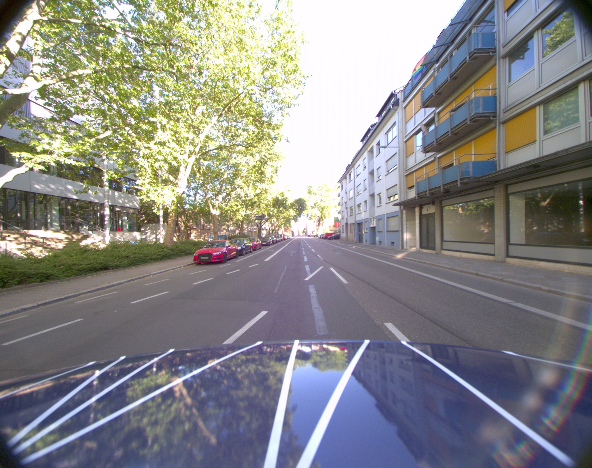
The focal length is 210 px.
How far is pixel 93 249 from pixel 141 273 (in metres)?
2.89

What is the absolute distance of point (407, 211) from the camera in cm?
1683

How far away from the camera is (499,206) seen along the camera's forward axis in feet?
29.5

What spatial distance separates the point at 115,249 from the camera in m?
11.8

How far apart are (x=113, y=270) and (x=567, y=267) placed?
17656mm

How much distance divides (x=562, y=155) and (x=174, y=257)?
18.6m

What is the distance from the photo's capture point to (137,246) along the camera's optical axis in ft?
43.2

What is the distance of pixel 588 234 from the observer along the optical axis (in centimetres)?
1458

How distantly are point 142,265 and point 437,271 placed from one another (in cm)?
1483

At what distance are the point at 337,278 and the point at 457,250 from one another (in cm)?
852

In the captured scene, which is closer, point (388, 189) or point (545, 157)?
point (545, 157)

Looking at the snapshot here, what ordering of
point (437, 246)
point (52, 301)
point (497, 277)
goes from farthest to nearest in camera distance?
point (437, 246) > point (497, 277) > point (52, 301)

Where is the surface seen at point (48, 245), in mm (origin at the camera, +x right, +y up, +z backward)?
(-15615, -569, -13033)

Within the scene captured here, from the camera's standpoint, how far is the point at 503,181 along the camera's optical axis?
8564mm

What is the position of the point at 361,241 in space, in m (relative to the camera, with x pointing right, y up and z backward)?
(9.64, -0.82, -31.09)

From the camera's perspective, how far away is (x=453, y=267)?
926 centimetres

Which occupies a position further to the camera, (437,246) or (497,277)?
(437,246)

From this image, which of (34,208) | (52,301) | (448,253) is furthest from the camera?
(34,208)

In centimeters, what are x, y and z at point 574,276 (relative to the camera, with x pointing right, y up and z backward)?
(888, -130, -666)

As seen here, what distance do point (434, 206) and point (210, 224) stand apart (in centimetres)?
5328

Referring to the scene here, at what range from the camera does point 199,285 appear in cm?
744

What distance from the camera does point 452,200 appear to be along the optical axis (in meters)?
11.9

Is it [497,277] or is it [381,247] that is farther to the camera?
[381,247]
